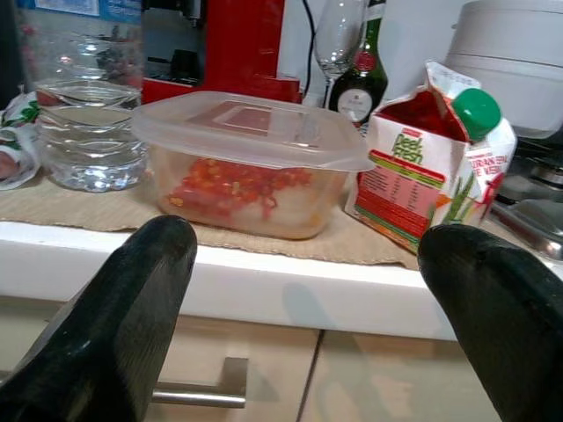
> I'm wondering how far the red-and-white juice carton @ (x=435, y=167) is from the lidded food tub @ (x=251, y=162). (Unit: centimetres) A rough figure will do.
10 cm
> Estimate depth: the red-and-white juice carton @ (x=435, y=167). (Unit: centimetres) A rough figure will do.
18 cm
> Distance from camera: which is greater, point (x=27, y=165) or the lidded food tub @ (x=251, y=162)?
Point (x=27, y=165)
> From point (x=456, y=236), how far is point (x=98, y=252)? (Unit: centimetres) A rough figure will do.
16 cm
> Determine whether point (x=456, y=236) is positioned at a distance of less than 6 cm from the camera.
Nope
